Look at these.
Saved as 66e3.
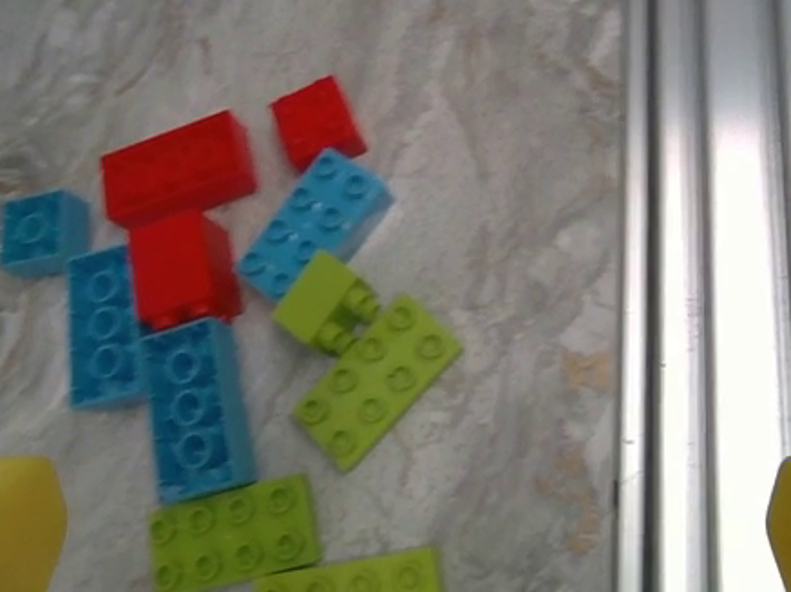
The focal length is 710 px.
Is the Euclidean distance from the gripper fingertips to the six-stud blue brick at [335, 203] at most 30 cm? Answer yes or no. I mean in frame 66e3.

yes

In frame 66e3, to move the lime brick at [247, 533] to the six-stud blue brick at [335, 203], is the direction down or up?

up

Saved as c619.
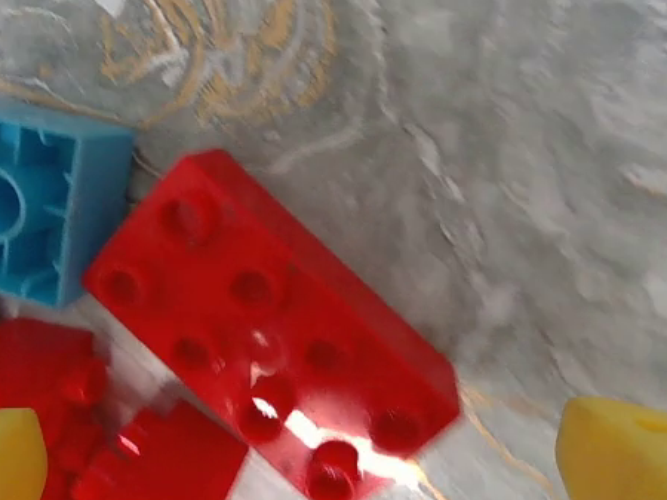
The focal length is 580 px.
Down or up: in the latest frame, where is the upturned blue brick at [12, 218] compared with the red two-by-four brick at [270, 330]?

up

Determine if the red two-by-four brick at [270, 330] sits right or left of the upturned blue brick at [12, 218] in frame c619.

right

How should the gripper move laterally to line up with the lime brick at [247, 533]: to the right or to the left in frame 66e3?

left

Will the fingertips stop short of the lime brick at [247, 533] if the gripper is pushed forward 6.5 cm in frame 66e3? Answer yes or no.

yes

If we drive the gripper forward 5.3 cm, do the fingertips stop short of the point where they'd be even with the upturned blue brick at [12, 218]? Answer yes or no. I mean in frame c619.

no

